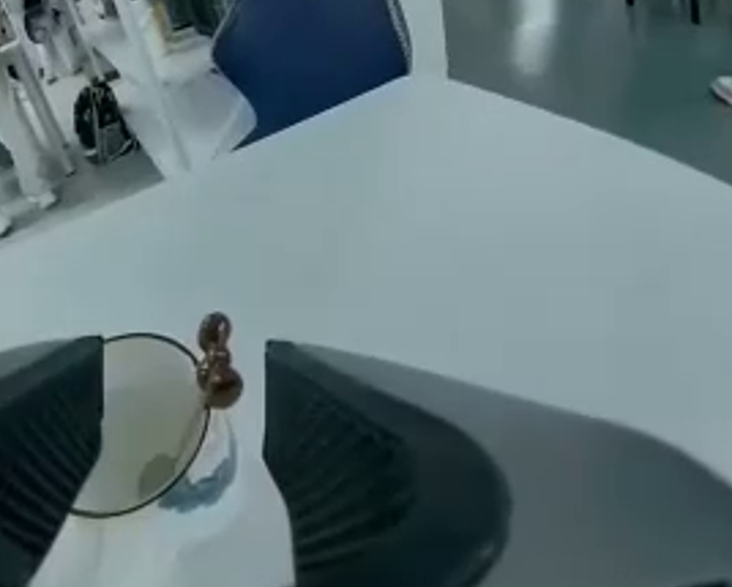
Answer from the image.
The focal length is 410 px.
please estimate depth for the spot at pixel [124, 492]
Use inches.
about 5.1 inches
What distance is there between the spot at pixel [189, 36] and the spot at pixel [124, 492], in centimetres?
about 134.7 centimetres
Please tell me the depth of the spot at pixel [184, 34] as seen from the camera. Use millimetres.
about 1064 millimetres
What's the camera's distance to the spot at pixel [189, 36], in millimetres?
about 1054 millimetres
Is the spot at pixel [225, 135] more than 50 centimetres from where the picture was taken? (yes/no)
yes
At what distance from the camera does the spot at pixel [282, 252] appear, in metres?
about 0.334 metres
